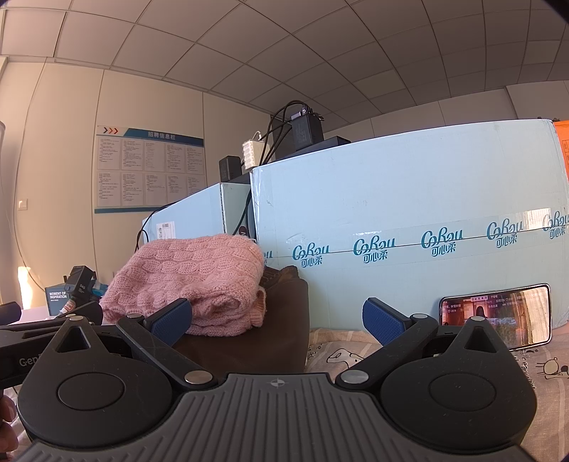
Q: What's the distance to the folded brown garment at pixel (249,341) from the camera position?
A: The folded brown garment at pixel (249,341) sits about 238 mm away.
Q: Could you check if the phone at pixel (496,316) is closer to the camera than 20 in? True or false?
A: true
